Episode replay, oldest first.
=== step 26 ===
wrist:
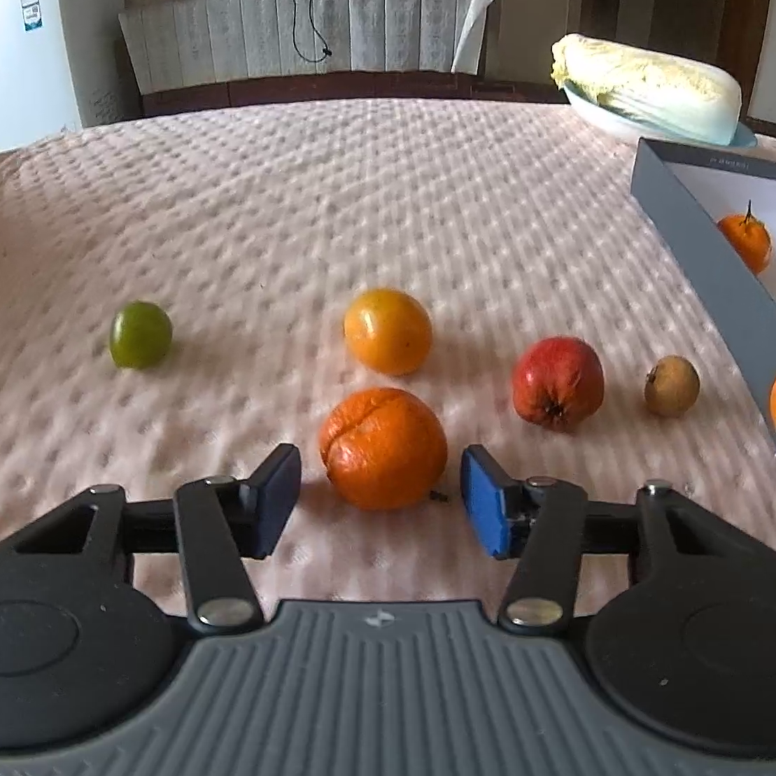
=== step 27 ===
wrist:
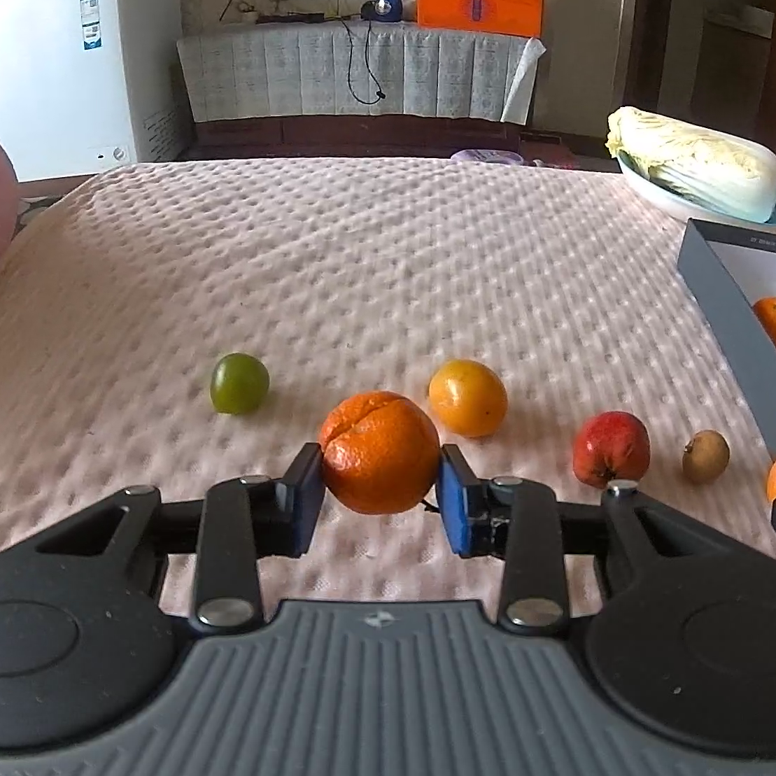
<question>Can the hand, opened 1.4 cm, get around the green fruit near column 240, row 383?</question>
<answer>no</answer>
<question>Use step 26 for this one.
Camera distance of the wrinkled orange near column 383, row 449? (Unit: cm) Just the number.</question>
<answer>14.6</answer>
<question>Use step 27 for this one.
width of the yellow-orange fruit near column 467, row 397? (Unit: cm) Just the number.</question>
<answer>3.7</answer>
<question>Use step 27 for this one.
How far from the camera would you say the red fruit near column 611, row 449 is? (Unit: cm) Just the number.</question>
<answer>19.3</answer>
